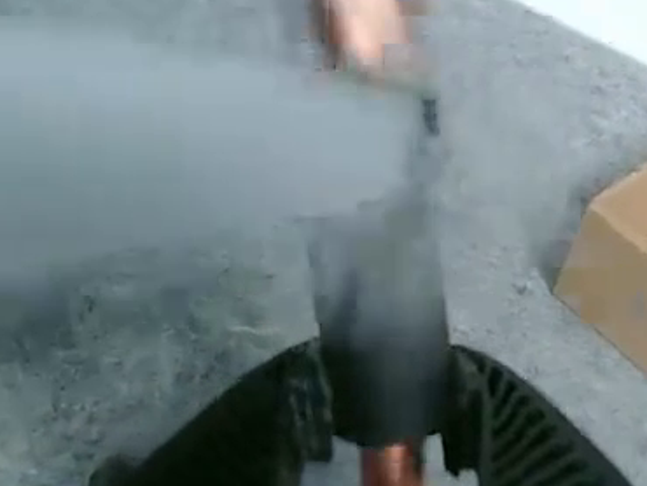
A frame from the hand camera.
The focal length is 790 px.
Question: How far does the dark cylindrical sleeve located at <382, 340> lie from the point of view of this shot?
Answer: about 0.116m

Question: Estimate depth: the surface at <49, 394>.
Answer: about 0.268m

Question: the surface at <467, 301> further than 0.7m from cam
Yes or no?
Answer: no

